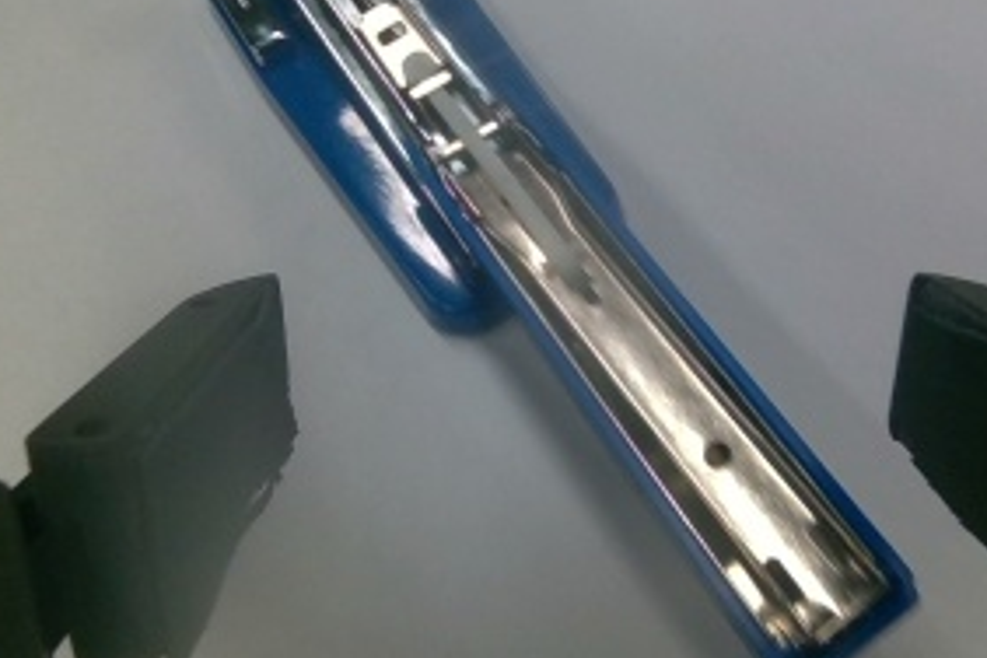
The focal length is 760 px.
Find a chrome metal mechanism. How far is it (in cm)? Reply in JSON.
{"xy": [796, 565], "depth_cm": 10.8}
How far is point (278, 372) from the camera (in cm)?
9.3
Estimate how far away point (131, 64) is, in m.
0.204
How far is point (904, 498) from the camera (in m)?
0.145
